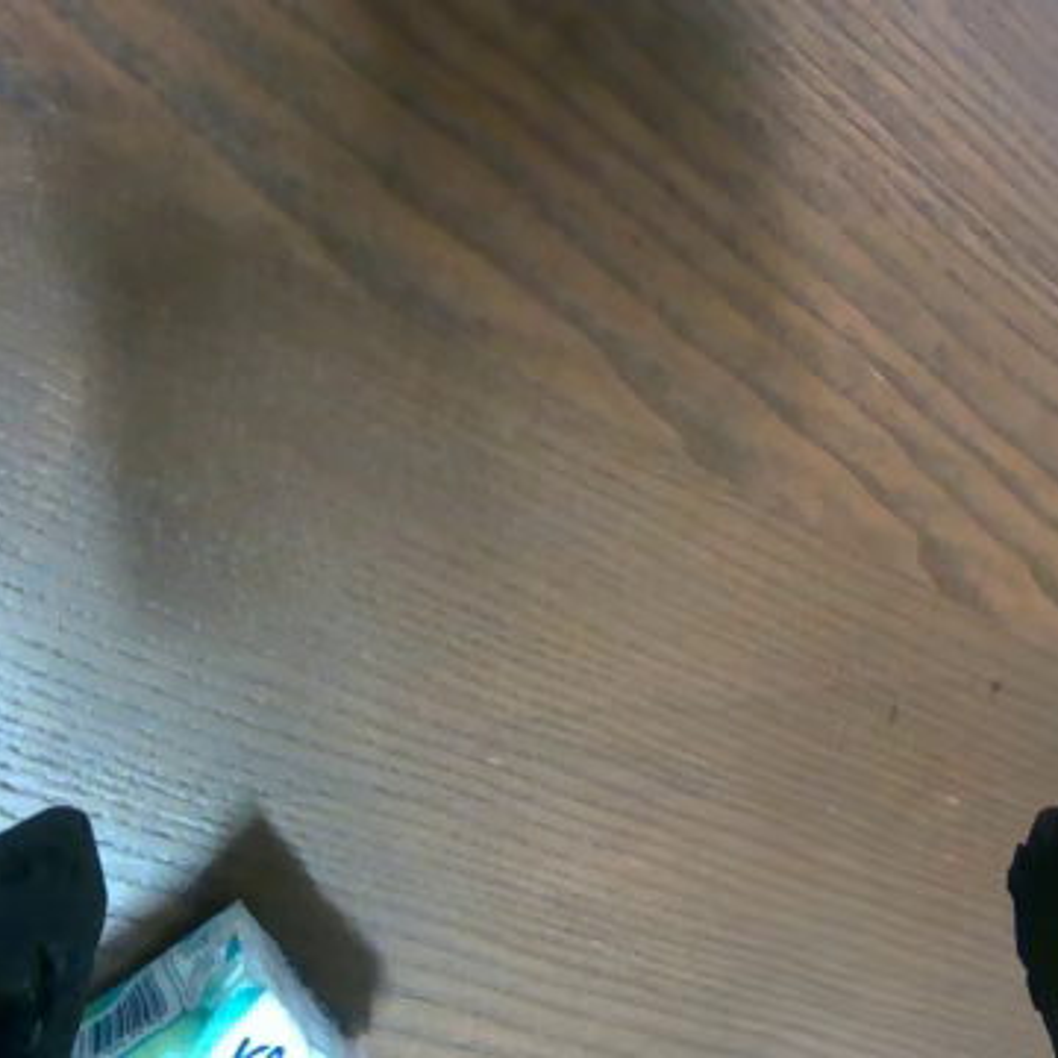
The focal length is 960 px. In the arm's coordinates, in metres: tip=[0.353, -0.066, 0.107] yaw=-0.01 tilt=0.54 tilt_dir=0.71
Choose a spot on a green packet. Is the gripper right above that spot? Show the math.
Green packet: at (218, 1000)
Going straight down, the gripper lands at: (315, 629)
Error right in the image ≈ -0.023 m
Error up in the image ≈ -0.063 m
Image right, in the arm's axes = (cos(yaw), sin(yaw)) = (cos(-0.01), sin(-0.01)) = (1.000, -0.010)
Image up, in the arm's axes = (-sin(yaw), cos(yaw)) = (0.010, 1.000)
Move = error right · image right + error up · image up = -0.023 · (1.000, -0.010) + (-0.063) · (0.010, 1.000) = (-0.024, -0.063) m
New position = tip + move = (0.353, -0.066) + (-0.024, -0.063) = (0.329, -0.129) m
Length of the move = √((-0.024)² + (-0.063)²) = 0.067 m
Lined up (within 0.02 m)? 0.067 ≥ 0.02, so no
